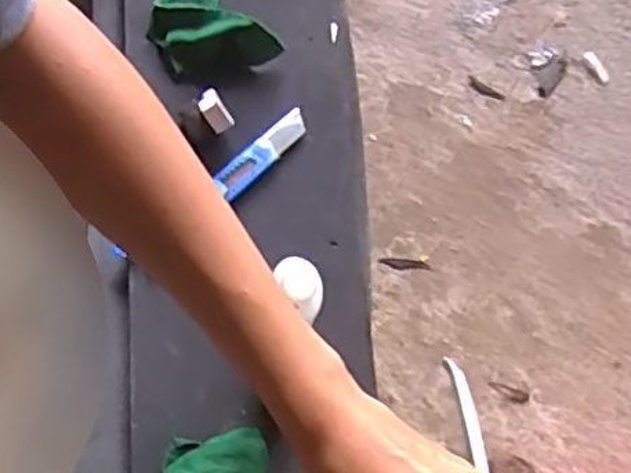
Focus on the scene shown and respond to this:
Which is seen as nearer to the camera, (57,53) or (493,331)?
(57,53)

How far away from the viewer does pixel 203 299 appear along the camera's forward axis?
330mm

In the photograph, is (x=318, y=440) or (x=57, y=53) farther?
(x=318, y=440)

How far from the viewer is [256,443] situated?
1.544 ft

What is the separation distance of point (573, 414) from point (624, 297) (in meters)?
0.105

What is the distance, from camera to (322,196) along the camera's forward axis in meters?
0.546

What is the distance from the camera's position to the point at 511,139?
0.651 m

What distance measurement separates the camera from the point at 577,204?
637 mm

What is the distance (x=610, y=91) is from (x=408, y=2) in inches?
7.27

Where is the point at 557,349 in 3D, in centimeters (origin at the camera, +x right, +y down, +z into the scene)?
(17.6, 8.3, 59.1)

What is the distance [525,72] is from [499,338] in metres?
0.234

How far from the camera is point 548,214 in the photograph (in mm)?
631

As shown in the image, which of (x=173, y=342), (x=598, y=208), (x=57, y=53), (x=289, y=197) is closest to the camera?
(x=57, y=53)

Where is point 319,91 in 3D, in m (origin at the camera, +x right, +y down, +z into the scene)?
(0.002, -0.110, 0.588)

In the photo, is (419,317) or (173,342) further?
(419,317)

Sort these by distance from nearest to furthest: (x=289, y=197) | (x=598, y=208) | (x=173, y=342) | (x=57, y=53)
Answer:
1. (x=57, y=53)
2. (x=173, y=342)
3. (x=289, y=197)
4. (x=598, y=208)

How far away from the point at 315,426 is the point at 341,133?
295mm

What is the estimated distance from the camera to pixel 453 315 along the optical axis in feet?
1.935

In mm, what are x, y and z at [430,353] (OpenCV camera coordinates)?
(83, 86, 577)

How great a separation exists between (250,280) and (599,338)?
36.4 cm

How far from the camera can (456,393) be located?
564 mm

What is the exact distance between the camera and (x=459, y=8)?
69.3 cm

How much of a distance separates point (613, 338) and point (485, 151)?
0.570 feet
